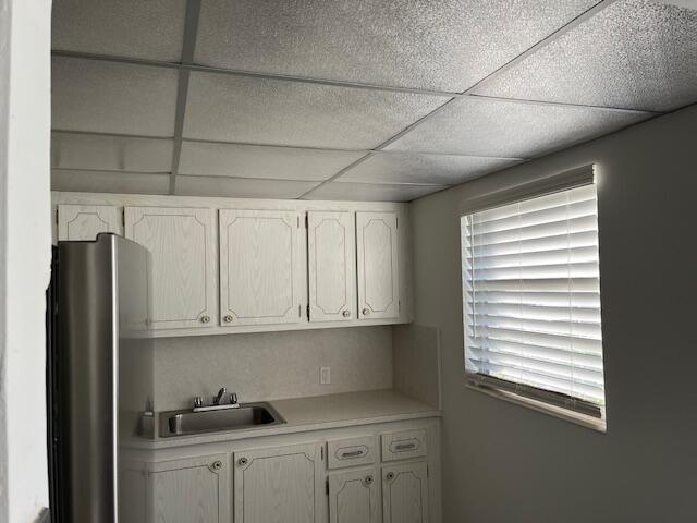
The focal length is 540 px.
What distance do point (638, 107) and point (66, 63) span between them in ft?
5.14

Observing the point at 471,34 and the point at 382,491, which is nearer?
the point at 471,34

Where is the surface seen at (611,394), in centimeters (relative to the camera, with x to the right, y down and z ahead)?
(94, 48, 195)

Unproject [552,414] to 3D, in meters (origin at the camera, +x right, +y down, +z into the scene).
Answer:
(0.83, 0.62, 2.22)

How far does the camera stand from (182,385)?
3.32m

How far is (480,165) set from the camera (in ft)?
8.03

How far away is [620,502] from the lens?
6.31 feet

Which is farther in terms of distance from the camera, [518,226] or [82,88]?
[518,226]

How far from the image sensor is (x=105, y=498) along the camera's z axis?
0.84 meters

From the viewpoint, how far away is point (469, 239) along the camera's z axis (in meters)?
2.87

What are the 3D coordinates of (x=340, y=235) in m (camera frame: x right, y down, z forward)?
(-0.05, -0.16, 3.38)

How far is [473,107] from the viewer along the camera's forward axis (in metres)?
1.61

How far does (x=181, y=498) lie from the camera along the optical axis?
2740mm

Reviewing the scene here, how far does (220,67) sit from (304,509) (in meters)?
2.45

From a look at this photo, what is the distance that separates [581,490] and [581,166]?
49.2 inches

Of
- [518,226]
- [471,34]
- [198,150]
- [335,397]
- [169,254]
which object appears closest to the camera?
[471,34]

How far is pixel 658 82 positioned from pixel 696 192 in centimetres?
40

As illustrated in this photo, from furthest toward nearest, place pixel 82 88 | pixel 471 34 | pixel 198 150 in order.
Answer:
pixel 198 150, pixel 82 88, pixel 471 34

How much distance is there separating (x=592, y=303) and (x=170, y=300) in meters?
2.12

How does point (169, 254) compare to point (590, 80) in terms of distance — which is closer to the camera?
point (590, 80)

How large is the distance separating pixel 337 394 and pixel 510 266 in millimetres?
1644

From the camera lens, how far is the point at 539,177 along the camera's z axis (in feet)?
7.62

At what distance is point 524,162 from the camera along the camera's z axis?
7.95 feet
